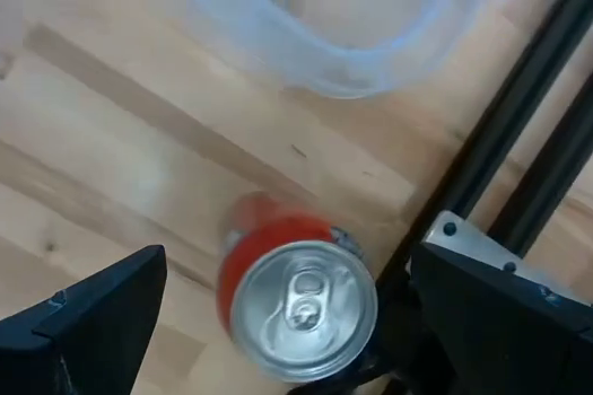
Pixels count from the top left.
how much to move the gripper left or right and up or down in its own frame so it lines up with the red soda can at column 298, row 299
0.2 centimeters to the right, 2.4 centimeters down.
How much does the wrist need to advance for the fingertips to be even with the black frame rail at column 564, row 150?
15.4 centimeters.
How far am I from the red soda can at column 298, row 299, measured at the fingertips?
3.0 centimeters.
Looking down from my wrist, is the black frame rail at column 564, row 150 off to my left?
No.
